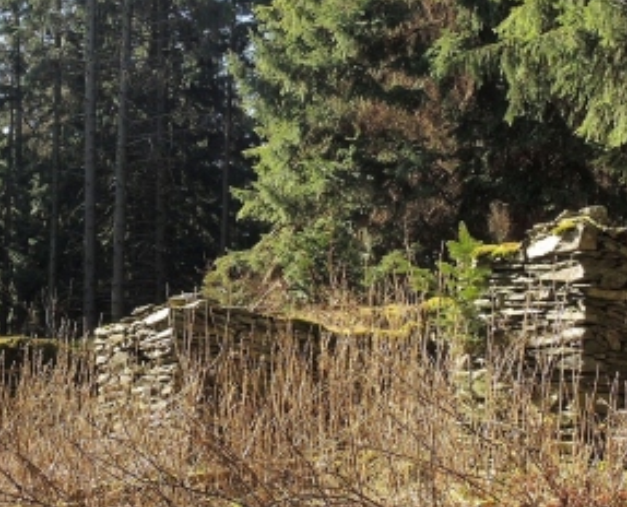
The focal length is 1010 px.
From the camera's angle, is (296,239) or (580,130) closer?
(580,130)

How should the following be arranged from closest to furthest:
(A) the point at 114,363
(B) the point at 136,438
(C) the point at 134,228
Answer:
(B) the point at 136,438, (A) the point at 114,363, (C) the point at 134,228

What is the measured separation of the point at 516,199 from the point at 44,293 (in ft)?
54.5

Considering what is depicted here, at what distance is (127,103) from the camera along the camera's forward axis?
73.1ft

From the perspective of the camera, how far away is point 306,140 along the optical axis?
13601 mm

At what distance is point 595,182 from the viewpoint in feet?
41.0

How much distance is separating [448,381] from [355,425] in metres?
1.00

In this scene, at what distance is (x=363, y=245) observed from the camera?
12.9 metres

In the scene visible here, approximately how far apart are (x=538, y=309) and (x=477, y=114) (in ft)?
22.0

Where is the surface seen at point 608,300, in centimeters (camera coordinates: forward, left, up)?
(653, -191, -30)

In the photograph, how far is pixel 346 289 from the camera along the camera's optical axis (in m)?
11.4

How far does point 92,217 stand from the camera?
72.2ft

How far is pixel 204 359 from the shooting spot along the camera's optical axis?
24.2 ft

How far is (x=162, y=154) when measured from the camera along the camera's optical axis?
23825 mm

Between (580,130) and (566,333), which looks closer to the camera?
(566,333)

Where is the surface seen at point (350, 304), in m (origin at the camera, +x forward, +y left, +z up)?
(10.11, -0.37, -0.50)

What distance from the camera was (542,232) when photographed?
22.9 ft

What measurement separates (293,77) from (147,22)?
12.6 meters

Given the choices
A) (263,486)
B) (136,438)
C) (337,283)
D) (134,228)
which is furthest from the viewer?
(134,228)

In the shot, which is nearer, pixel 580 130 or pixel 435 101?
pixel 580 130

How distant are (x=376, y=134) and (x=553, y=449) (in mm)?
8462

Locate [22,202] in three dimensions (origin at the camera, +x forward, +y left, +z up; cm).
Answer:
(2840, 804, 145)

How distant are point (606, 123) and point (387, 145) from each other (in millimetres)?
4186
